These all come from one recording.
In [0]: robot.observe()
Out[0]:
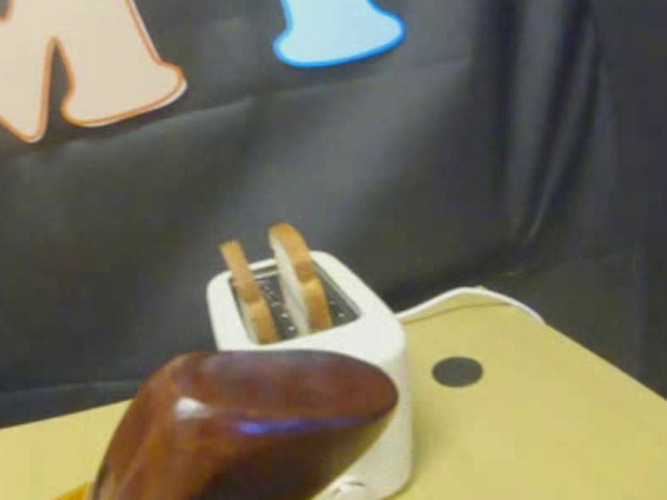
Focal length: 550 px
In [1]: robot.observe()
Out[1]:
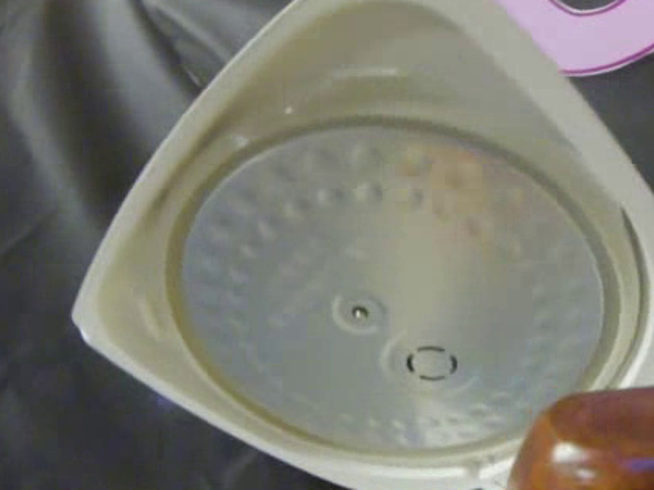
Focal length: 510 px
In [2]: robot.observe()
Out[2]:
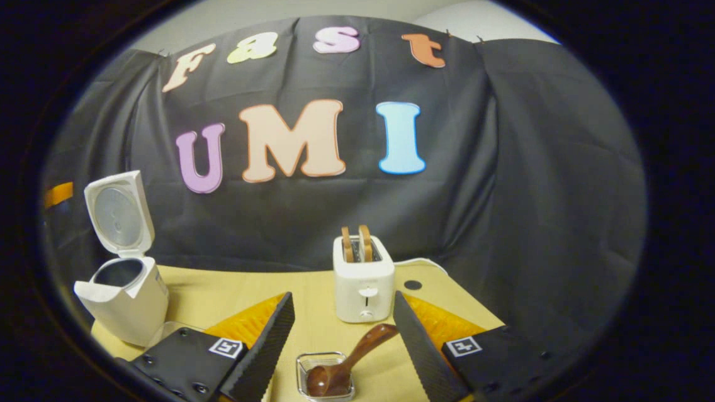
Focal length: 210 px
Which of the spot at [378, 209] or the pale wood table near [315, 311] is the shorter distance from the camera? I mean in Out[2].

The pale wood table near [315, 311].

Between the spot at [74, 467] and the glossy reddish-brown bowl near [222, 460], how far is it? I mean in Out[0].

52.9 centimeters.

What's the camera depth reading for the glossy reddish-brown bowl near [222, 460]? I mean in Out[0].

5.9 centimeters.

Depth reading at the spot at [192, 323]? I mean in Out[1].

23.7 centimeters.

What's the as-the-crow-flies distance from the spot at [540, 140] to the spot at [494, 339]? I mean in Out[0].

34.5 centimeters.

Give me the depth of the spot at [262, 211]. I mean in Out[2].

70.2 centimeters.

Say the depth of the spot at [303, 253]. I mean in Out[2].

75.4 centimeters.

